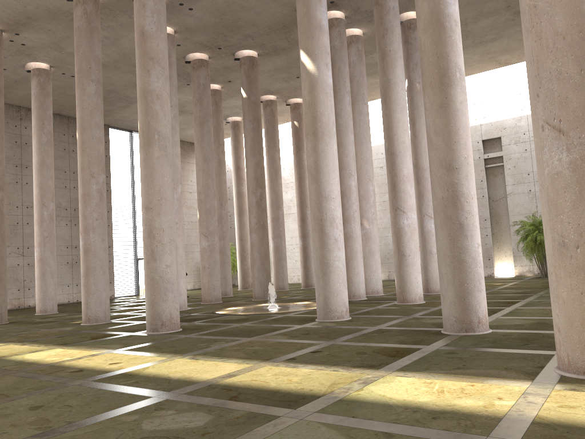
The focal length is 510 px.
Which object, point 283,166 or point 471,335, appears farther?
point 283,166

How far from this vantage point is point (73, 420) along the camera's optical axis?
17.0 ft

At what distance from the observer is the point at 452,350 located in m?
7.63

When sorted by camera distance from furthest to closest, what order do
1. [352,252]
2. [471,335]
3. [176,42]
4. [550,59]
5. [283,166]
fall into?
1. [283,166]
2. [176,42]
3. [352,252]
4. [471,335]
5. [550,59]

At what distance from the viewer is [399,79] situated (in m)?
15.7

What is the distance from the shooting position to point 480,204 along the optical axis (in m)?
27.3

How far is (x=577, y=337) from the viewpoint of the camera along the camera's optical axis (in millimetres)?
5620

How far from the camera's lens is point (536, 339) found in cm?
808

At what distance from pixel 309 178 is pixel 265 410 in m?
8.14

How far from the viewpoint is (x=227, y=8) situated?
1788cm

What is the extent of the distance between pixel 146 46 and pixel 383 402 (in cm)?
1059

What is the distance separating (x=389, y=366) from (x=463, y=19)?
1719 centimetres

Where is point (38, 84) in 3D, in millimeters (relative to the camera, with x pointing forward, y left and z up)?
(21310, 10681, 5659)

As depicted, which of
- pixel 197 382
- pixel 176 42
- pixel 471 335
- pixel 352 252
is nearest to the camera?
pixel 197 382

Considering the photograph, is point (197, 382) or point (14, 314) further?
point (14, 314)

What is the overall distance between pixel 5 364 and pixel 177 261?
948 cm

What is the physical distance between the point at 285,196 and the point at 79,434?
99.4ft

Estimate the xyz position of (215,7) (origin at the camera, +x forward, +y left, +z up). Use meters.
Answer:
(17.71, 2.71, 7.42)

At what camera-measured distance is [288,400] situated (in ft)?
17.8

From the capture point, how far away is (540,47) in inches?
234

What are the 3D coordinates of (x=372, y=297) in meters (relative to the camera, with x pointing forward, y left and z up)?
(18.50, -2.91, -2.85)

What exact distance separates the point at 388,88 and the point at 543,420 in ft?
42.0

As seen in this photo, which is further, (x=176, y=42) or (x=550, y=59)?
(x=176, y=42)
